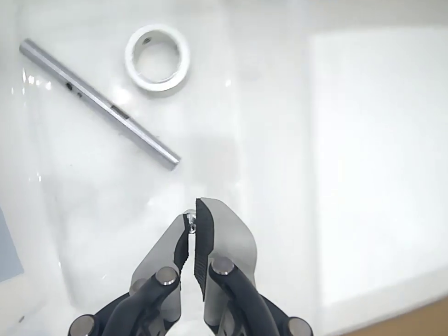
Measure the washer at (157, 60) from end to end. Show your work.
Real size ≈ 5.4 cm
Opposite edges: (157, 24), (157, 92)
Apparent size = 92 − 24 = 68 px
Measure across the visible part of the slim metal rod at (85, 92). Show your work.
Real size ≈ 16.5 cm
Opposite edges: (22, 42), (177, 164)
Apparent size = √((177 − 22)² + (164 − 42)²) = 197 px
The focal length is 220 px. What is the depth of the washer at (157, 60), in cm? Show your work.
Distance = focal length × real size ÷ apparent size = 220 × 5.4 ÷ 68 = 17.5 cm
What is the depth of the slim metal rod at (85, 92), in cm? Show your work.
Distance = focal length × real size ÷ apparent size = 220 × 16.5 ÷ 197 = 18.4 cm
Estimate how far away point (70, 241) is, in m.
0.20
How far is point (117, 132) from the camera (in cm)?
19.8
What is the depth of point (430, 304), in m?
0.23
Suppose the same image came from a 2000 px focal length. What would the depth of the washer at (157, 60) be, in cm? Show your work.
Distance = focal length × real size ÷ apparent size = 2000 × 5.4 ÷ 68 = 158.8 cm
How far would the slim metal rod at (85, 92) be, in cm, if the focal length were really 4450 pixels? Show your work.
Distance = focal length × real size ÷ apparent size = 4450 × 16.5 ÷ 197 = 372.7 cm
